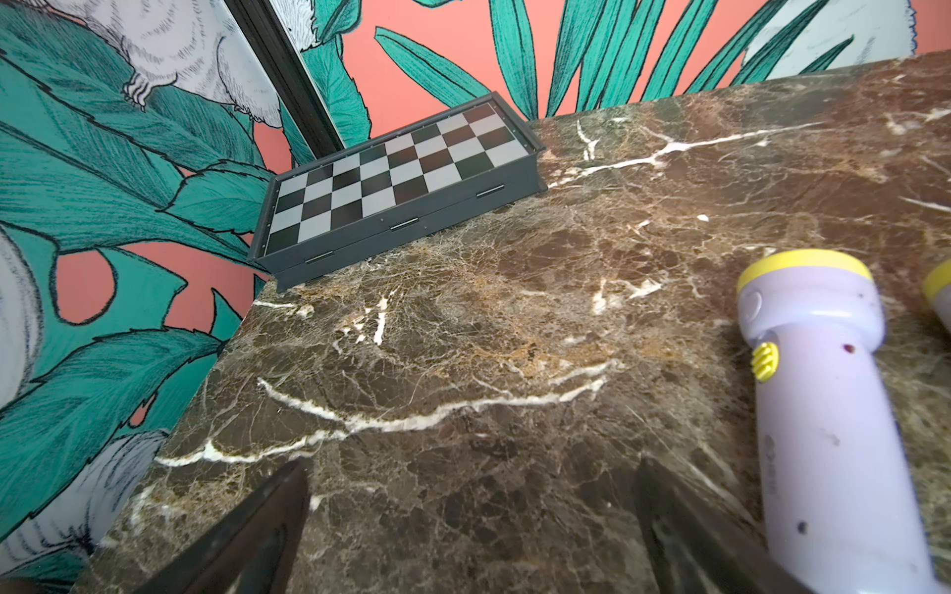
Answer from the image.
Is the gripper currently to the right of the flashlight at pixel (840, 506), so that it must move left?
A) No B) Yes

A

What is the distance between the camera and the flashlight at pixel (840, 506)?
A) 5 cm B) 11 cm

B

